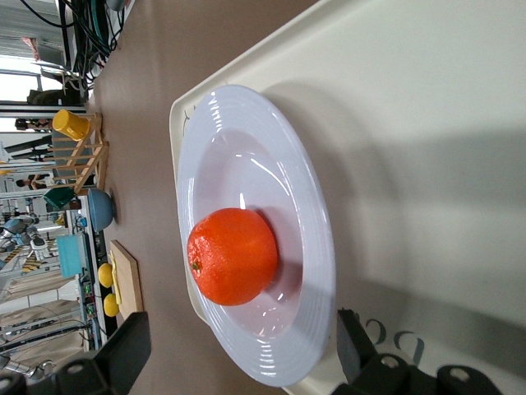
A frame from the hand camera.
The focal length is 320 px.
Relative to where the gripper currently aims, the plate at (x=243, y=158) lies 0.2 inches to the left and 3.2 inches up.
Relative to where the gripper currently aims, the orange at (x=233, y=250) lies 0.4 inches to the left and 0.7 inches up.
Moving straight along its axis, the tool tip reaches the level of the plate after 4.3 inches.
